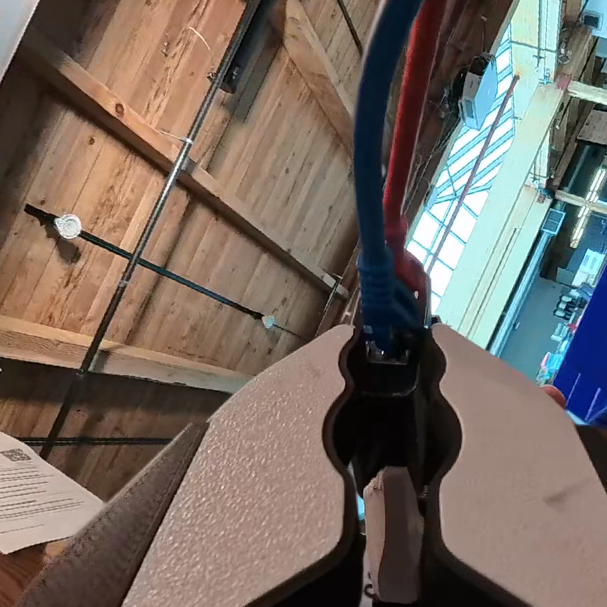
what is the distance from camera to the point at (39, 485) minus the distance to the switch @ (392, 377)
1: 1.009 meters
2: 0.461 meters
1
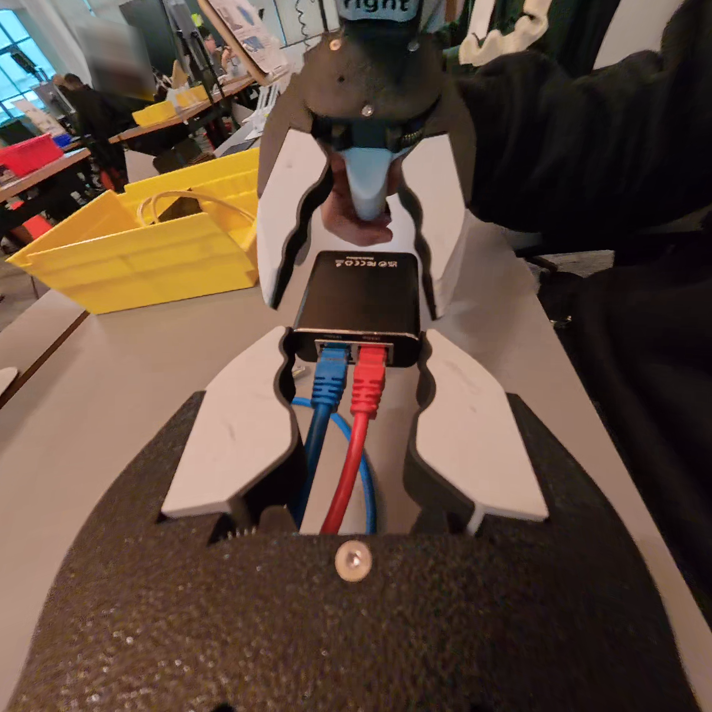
what is the distance from camera to the point at (284, 127) minus the distance to the black switch @ (356, 296)
1: 0.005 meters
2: 0.016 meters
3: 0.009 meters
4: 0.027 meters
4
